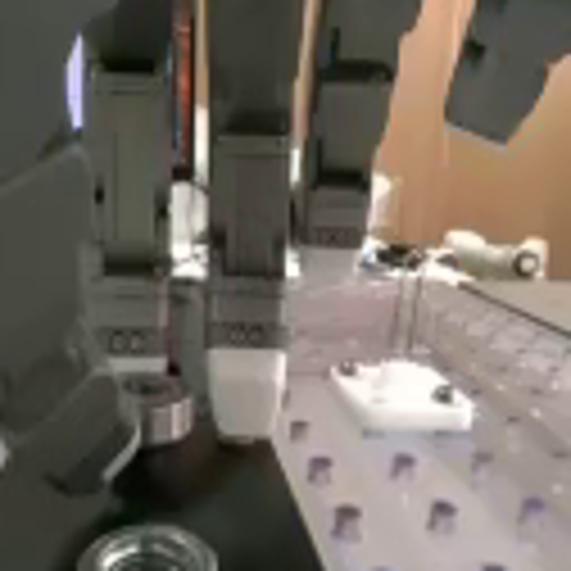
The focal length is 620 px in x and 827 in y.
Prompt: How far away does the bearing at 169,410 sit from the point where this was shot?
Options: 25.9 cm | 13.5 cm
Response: 13.5 cm

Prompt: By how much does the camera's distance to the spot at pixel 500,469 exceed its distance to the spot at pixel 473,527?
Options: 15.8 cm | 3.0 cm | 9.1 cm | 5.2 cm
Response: 3.0 cm

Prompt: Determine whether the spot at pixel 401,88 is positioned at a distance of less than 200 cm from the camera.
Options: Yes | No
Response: No

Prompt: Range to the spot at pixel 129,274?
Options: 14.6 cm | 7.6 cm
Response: 14.6 cm

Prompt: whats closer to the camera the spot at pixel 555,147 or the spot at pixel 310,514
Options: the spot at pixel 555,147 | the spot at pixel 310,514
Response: the spot at pixel 310,514

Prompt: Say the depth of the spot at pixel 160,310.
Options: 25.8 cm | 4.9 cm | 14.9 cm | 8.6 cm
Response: 14.9 cm

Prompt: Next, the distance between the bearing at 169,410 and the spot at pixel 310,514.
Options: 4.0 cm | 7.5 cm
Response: 4.0 cm

